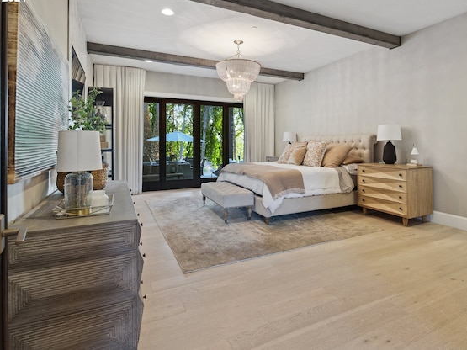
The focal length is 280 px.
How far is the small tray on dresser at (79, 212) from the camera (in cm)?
137.6
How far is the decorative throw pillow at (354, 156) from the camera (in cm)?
461.7
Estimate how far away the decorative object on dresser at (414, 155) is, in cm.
394.7
